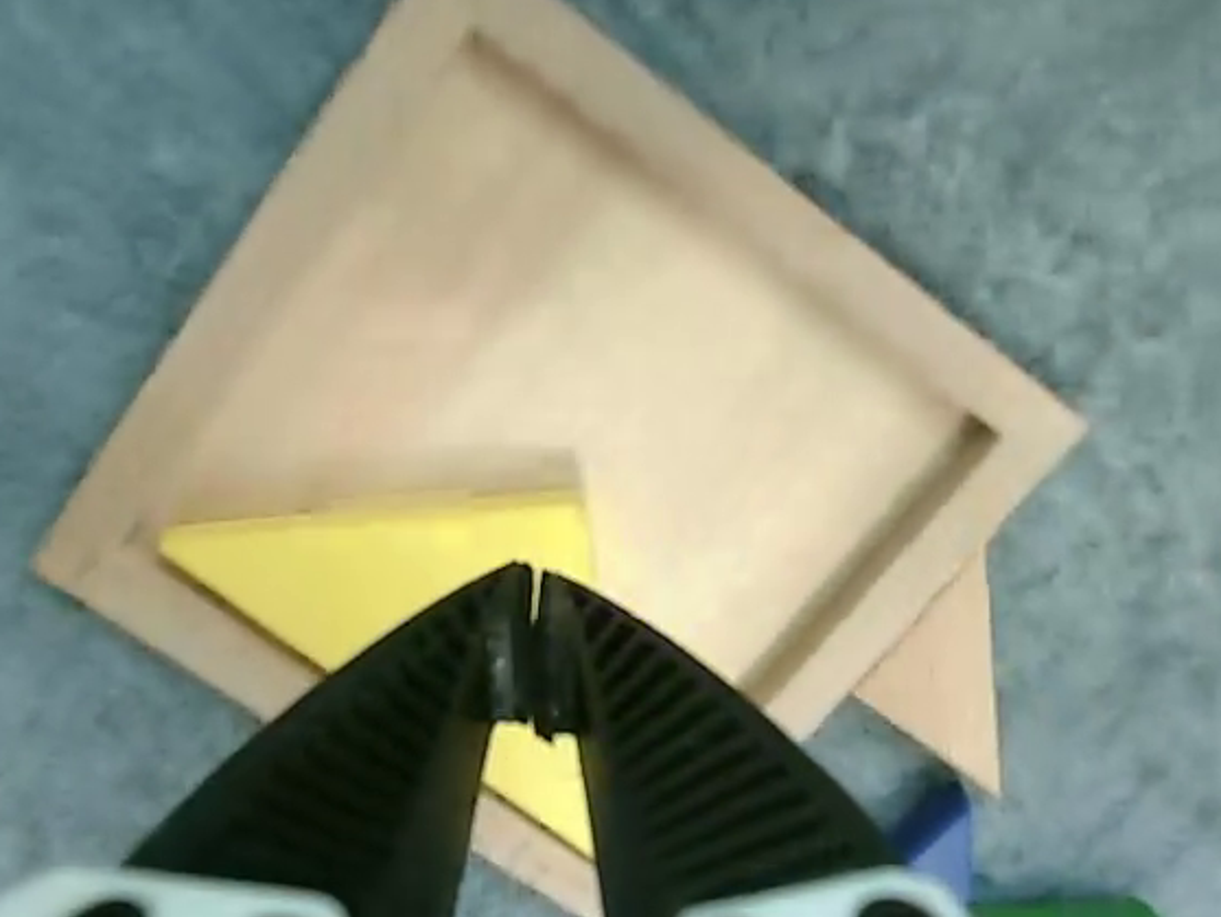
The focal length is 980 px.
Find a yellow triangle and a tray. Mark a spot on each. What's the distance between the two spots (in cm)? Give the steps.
Yellow triangle: pixel (346, 570), depth ≈ 16.2 cm
Tray: pixel (535, 279), depth ≈ 15.6 cm
Offset in the image plane ≈ 5.6 cm
Depth offset = 16.2 - 15.6 = 0.6 cm
Total distance = √(offset in the image plane² + depth offset²) = √(5.6² + 0.6²) = 5.6 cm
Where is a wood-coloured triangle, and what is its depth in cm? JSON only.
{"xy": [948, 675], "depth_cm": 16.5}
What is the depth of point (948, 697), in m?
0.165
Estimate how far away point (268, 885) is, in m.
0.075
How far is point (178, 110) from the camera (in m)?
0.152
